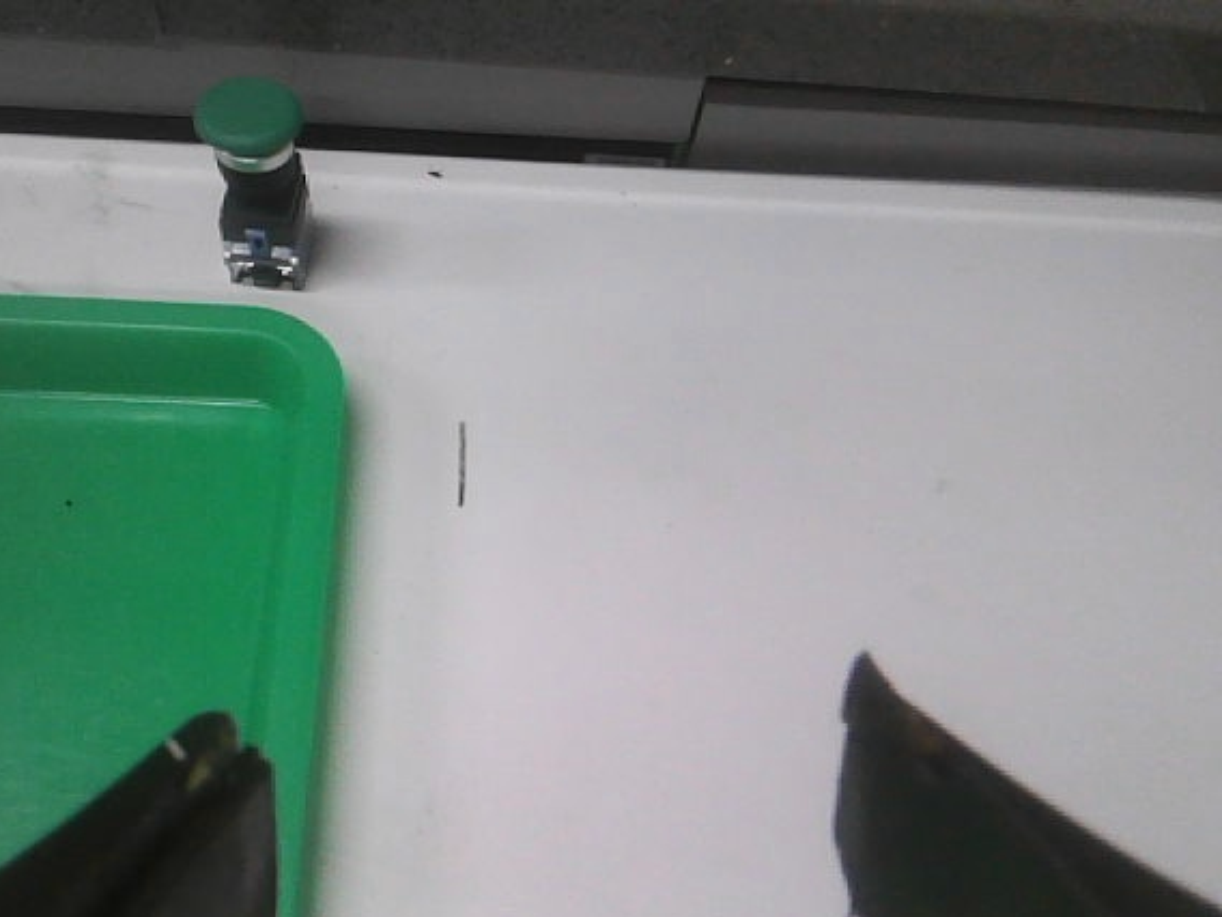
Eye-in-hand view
**Should a rope on the green tray @ [91, 485] be pulled rightwards to centre it in the frame?**
yes

**Which direction, right or left, would you tug the green tray @ [91, 485] to get it nearer the middle of the image?**
right

